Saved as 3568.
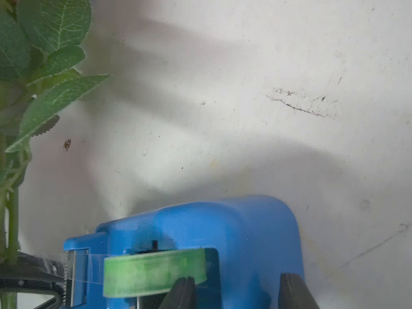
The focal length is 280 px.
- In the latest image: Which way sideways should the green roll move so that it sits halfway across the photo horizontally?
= right
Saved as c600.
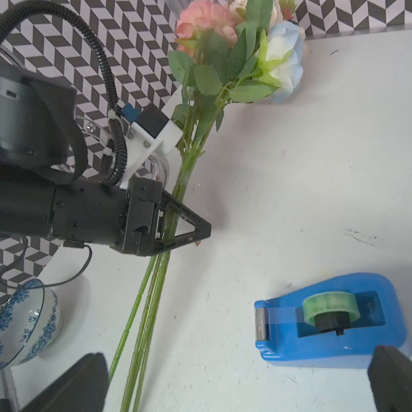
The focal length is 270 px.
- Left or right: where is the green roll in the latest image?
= right
